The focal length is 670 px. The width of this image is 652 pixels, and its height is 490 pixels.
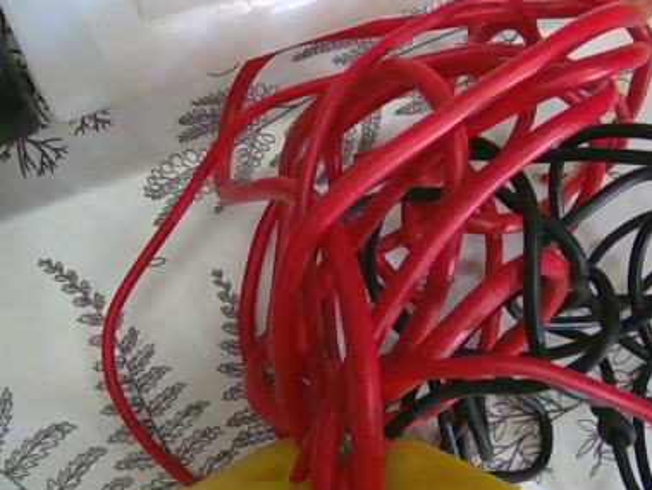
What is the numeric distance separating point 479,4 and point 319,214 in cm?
5.4

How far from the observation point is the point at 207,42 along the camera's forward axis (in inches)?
3.59

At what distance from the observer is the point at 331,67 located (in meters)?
0.129

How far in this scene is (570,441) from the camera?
111mm

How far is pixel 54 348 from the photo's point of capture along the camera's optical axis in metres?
0.107

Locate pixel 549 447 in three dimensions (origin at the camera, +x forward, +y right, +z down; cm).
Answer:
(11.0, 3.7, 3.3)

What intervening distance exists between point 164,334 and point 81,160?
0.035m

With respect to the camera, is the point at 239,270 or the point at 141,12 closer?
the point at 141,12

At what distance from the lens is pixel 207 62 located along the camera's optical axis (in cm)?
9.4

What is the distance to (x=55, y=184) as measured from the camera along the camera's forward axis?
116 mm

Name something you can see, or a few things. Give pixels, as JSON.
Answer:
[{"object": "cables", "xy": [434, 202]}]

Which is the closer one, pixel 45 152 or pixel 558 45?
pixel 558 45

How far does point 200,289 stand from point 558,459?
0.066 meters

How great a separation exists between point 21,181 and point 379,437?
0.082m

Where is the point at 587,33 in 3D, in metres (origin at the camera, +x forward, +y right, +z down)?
(0.076, 0.030, -0.024)

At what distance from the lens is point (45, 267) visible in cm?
11.1

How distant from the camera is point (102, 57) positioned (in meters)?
0.086
